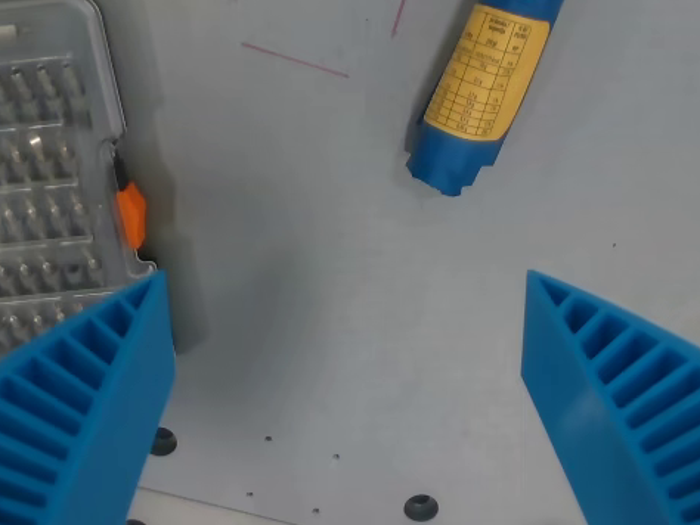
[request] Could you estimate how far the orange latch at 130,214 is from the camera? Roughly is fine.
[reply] approx. 38 cm
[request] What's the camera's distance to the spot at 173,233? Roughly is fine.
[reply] approx. 40 cm
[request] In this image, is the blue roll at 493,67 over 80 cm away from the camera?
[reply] no
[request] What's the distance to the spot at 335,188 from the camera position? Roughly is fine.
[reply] approx. 39 cm
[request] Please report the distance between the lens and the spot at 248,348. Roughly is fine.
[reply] approx. 42 cm
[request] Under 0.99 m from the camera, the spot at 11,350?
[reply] yes
